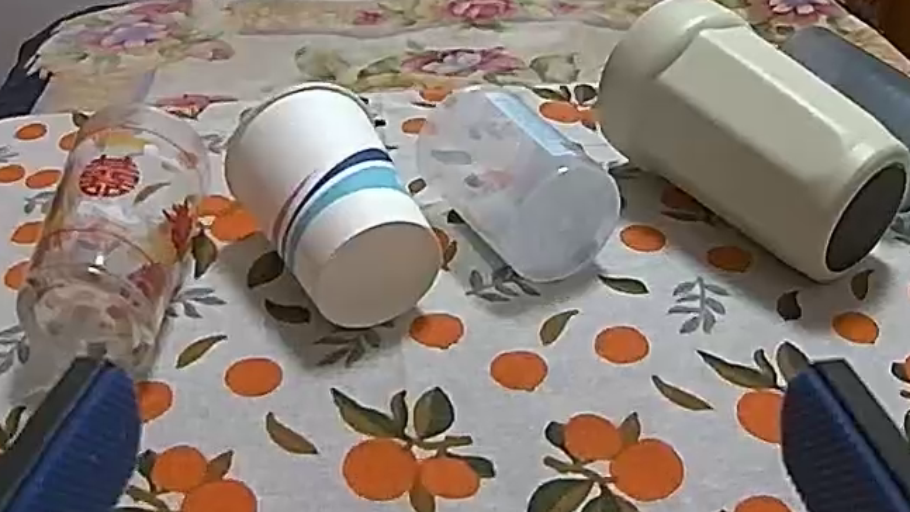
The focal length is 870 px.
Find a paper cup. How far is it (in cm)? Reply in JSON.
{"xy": [338, 210], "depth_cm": 30.9}
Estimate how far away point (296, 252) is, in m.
0.315
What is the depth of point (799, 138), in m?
0.336
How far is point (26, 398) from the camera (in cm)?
27.9
